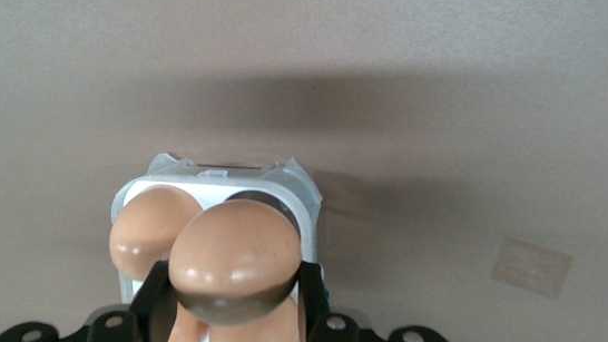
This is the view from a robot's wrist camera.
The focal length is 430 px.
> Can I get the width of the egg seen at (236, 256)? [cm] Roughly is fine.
About 4cm, judging by the image.
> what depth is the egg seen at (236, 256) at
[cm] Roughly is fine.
About 13cm.
